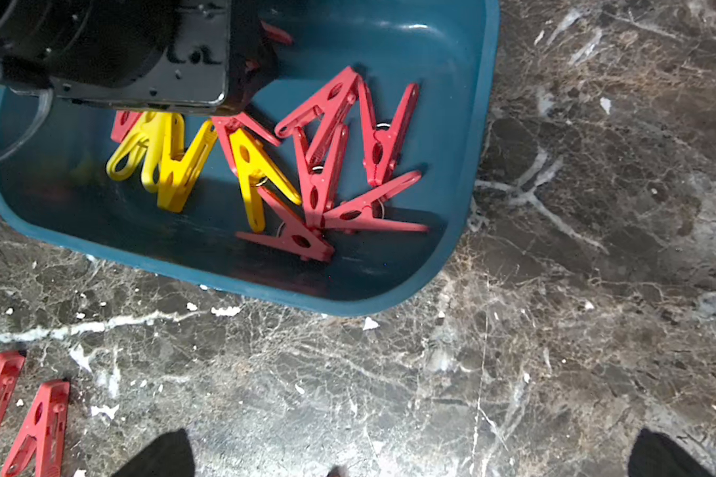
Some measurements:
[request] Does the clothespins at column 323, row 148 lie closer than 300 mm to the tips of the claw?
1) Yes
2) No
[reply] 1)
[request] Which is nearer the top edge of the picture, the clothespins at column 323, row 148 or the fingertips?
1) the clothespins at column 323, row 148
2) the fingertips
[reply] 1)
